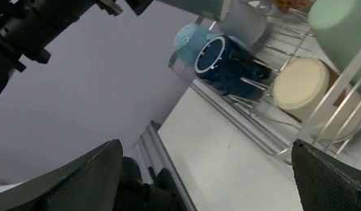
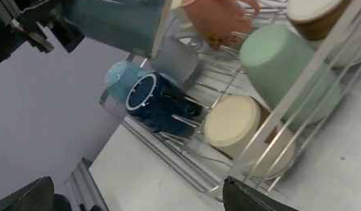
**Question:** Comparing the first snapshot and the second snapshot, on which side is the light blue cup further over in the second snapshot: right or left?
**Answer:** Left

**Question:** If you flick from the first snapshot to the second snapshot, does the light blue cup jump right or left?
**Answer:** Left

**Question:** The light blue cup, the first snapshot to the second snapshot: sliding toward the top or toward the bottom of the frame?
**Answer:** Toward the bottom

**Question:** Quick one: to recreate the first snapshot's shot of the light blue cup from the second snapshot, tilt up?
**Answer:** No

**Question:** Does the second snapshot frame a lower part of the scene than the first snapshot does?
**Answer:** No

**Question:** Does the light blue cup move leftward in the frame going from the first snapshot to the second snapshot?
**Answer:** Yes

